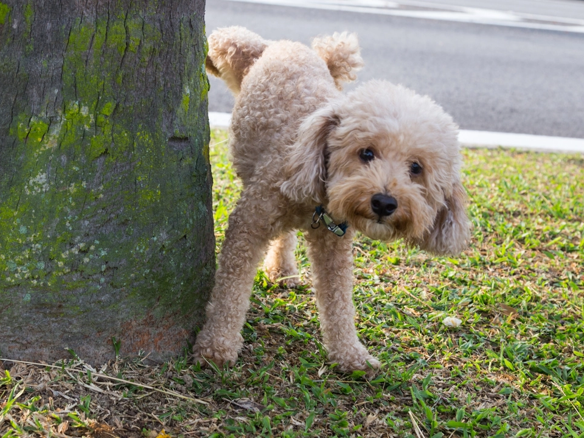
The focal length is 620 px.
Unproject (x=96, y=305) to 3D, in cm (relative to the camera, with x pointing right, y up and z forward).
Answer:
(-79, -35, 247)

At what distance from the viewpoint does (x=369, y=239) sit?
4.31 metres

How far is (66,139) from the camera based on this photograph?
229 cm

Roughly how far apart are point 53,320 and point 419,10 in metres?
11.7

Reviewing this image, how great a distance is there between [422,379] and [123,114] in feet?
6.14

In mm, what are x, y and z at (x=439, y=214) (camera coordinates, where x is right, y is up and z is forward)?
(671, 21, 2839)

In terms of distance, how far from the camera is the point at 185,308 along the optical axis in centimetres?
281

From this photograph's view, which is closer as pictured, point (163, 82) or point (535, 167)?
point (163, 82)

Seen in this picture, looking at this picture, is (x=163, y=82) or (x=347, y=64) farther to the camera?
(x=347, y=64)

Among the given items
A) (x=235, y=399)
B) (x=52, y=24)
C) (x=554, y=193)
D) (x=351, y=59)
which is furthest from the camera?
(x=554, y=193)

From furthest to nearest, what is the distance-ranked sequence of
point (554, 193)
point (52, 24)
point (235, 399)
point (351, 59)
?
point (554, 193), point (351, 59), point (235, 399), point (52, 24)

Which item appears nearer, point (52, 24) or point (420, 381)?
point (52, 24)

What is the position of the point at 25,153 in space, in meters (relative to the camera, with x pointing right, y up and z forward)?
(-0.98, 0.24, 2.25)

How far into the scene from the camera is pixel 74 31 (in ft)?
7.20

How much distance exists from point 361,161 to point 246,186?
0.69 metres

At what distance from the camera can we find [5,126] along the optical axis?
7.27 feet

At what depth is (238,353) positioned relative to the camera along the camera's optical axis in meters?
2.96

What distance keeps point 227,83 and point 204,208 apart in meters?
1.56

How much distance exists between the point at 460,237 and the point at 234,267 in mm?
1039

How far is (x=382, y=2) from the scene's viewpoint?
1273cm

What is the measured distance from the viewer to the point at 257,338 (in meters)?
3.13

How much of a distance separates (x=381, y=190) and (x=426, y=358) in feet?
3.77

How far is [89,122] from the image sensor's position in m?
2.31
